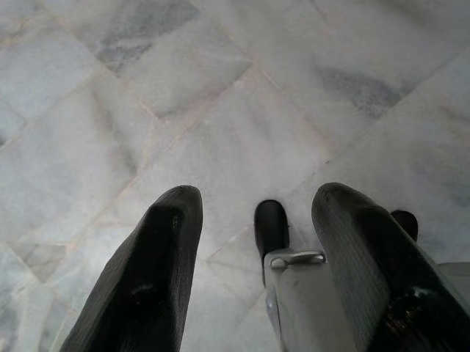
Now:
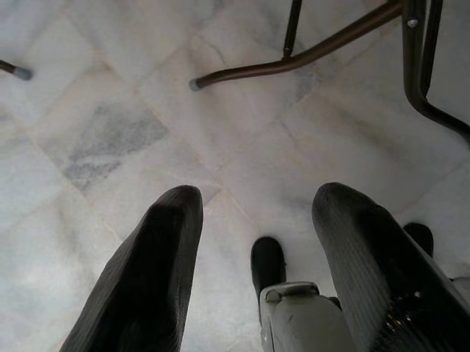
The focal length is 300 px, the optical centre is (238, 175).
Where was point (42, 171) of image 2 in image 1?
[76, 56]
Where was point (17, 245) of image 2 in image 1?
[55, 127]
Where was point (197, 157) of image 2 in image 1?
[228, 34]
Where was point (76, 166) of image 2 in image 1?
[108, 50]
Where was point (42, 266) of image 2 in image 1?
[79, 145]
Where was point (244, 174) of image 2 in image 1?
[273, 48]
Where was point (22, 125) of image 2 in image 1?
[54, 13]
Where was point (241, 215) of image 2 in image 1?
[272, 86]
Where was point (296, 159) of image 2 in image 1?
[324, 32]
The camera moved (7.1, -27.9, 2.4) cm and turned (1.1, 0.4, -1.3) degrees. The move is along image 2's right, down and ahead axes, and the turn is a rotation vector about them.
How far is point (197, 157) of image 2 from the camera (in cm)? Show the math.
Same point in image 1: (228, 34)
Lens distortion: small
Without the rotation = (228, 34) rotated by (-1.1, -0.4, 1.3) degrees = (229, 41)
Shift in y = 41 - 157 = -116 px
Pixels from centre = 41 - 175 = -134 px
Depth = (focal length × move down - pixels from centre × move ahead) / shift = (300 × (-27.9) - (-134) × 2.4) / (-116) = (-8370 - (-321.6)) / (-116) = -8048.4 / (-116) = 69.4 cm
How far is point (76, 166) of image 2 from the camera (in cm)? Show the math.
Same point in image 1: (108, 50)
Lens distortion: small
Without the rotation = (108, 50) rotated by (-1.1, -0.4, 1.3) degrees = (109, 53)
Shift in y = 53 - 166 = -113 px
Pixels from centre = 53 - 175 = -122 px
Depth = (focal length × move down - pixels from centre × move ahead) / shift = (300 × (-27.9) - (-122) × 2.4) / (-113) = (-8370 - (-292.8)) / (-113) = -8077.2 / (-113) = 71.5 cm
